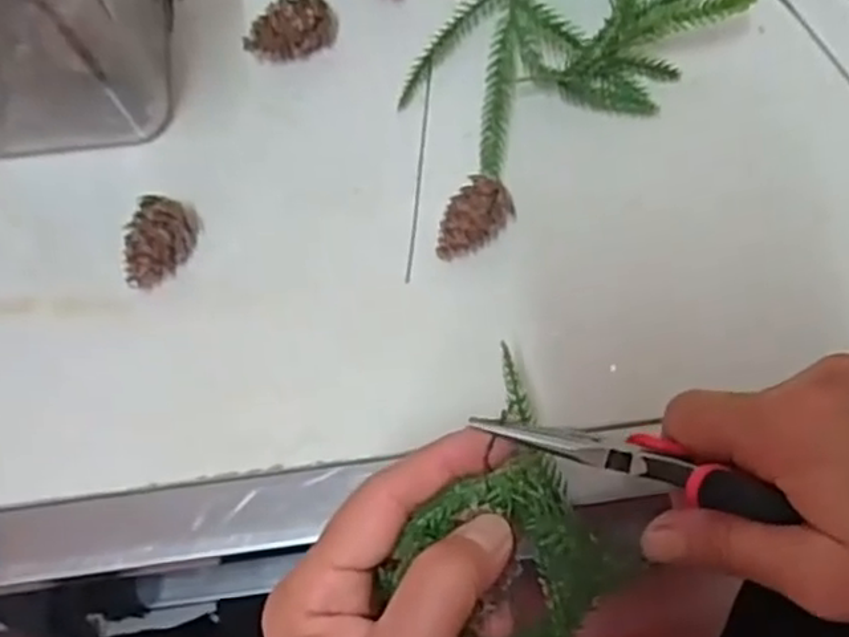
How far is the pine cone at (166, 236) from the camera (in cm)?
34.8
